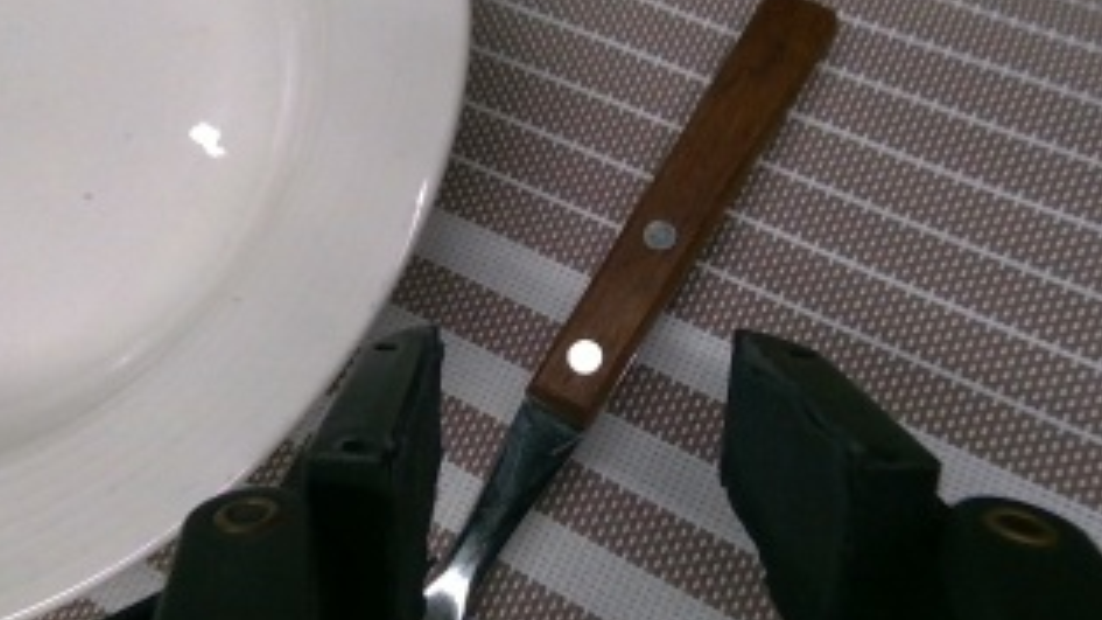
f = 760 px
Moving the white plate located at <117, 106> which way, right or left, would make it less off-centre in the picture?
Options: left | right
right
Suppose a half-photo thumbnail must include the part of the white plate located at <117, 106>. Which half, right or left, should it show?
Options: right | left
left
